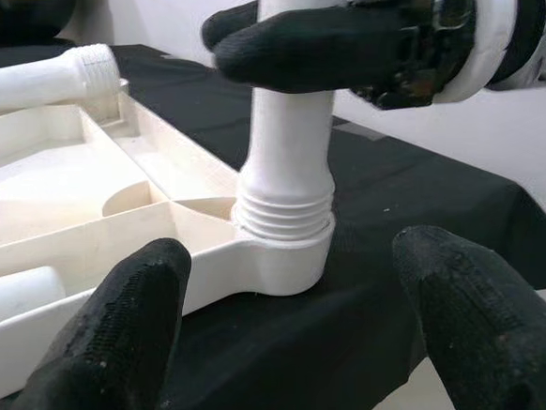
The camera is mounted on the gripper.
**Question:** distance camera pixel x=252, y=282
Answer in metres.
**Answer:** 0.219 m

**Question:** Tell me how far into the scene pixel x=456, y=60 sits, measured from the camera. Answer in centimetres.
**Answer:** 14.8 cm

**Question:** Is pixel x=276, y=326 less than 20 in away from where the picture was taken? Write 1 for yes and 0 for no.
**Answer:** 1

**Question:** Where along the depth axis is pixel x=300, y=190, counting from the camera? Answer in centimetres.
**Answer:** 19.7 cm

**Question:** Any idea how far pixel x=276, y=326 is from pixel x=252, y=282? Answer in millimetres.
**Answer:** 28 mm

